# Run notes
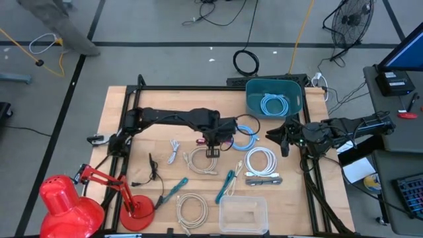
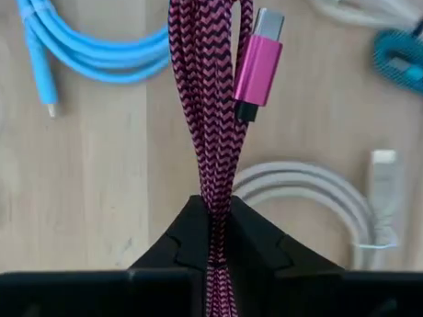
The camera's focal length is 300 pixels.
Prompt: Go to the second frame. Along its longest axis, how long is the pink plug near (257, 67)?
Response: 0.03 m.

